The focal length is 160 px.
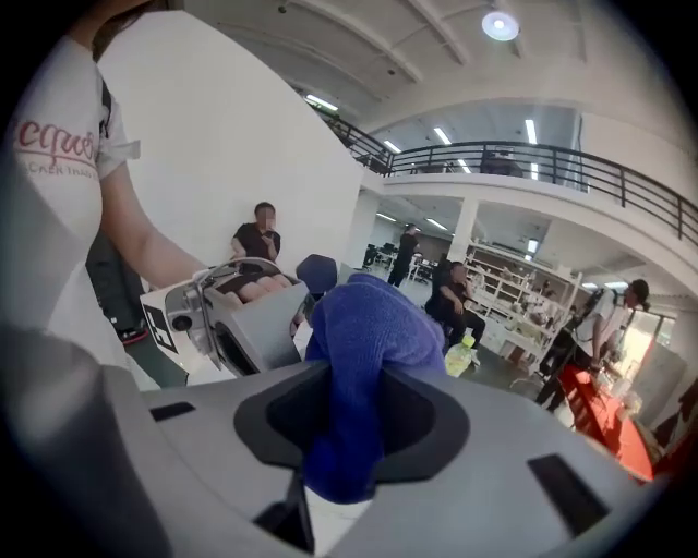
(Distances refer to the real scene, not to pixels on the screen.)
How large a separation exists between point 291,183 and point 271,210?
0.433 meters

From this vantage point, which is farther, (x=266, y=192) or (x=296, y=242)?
(x=296, y=242)

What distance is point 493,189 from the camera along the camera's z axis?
79.25 inches

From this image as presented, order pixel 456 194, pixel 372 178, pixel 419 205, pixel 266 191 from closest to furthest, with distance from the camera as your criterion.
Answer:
1. pixel 266 191
2. pixel 456 194
3. pixel 372 178
4. pixel 419 205

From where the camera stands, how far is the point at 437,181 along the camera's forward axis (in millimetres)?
2762

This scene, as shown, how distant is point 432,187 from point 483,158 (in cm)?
125.0

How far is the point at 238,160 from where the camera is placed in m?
1.150

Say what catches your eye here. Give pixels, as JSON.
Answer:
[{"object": "bunched dark blue cloth", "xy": [364, 334]}]

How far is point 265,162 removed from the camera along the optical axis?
1.326 m

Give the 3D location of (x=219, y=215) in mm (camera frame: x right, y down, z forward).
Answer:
(-1229, -591, 1224)

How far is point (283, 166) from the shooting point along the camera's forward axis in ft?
4.764

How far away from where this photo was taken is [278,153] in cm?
136.7

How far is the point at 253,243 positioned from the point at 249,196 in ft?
1.560

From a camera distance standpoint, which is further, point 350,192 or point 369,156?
point 369,156

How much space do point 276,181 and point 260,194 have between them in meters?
0.222

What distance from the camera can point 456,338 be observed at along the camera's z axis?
1.563 metres

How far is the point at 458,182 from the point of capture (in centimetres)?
244.9

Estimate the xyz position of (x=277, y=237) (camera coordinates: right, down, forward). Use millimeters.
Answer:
(-791, -443, 1619)
